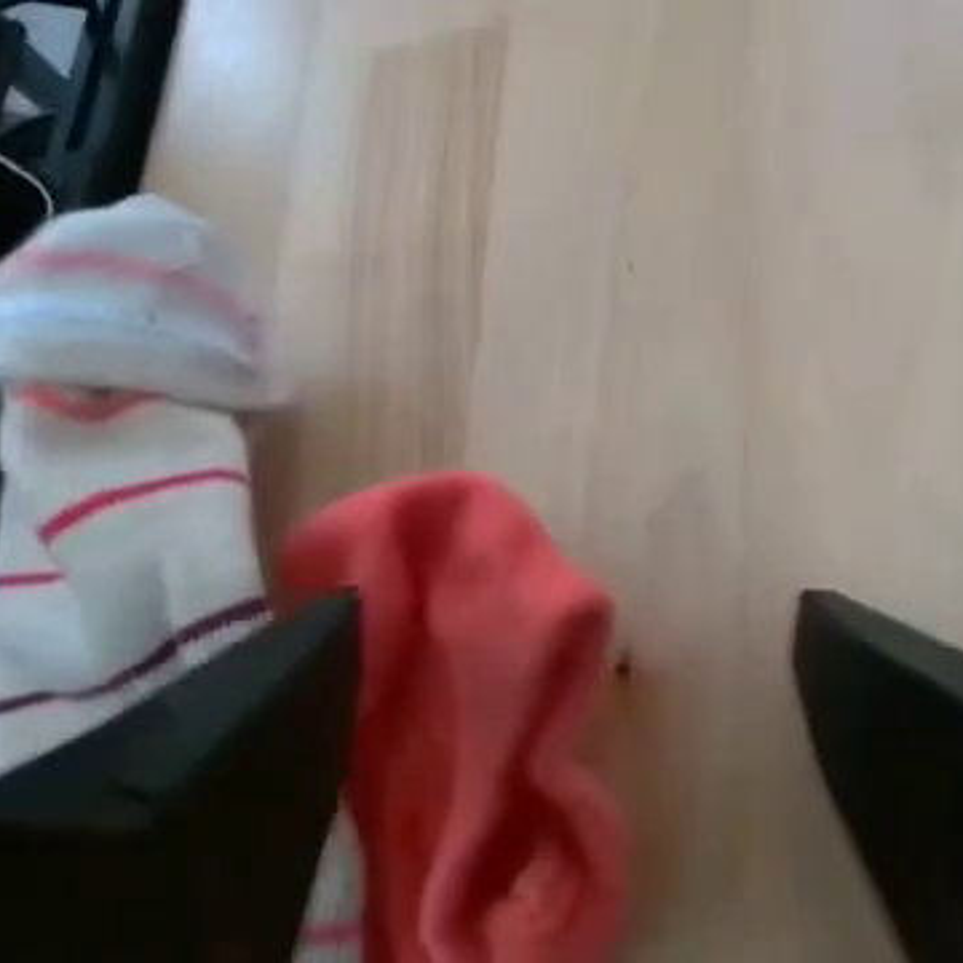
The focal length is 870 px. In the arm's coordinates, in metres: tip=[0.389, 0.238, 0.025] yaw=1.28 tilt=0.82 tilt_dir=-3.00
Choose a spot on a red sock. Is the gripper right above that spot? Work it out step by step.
Red sock: at (469, 707)
Spot straight below the gripper: (588, 627)
Gap right in the picture ≈ -0.012 m
Gap up in the picture ≈ -0.010 m
Picture right, in the arm's axes = (cos(yaw), sin(yaw)) = (cos(1.28), sin(1.28)) = (0.287, 0.958)
Picture up, in the arm's axes = (-sin(yaw), cos(yaw)) = (-0.958, 0.287)
Move = gap right × picture right + gap up × picture up = -0.012 × (0.287, 0.958) + (-0.010) × (-0.958, 0.287) = (0.006, -0.014) m
New position = tip + move = (0.389, 0.238) + (0.006, -0.014) = (0.395, 0.224) m
Length of the move = √(0.006² + (-0.014)²) = 0.015 m
Lined up (within 0.02 m)? 0.015 < 0.02, so yes
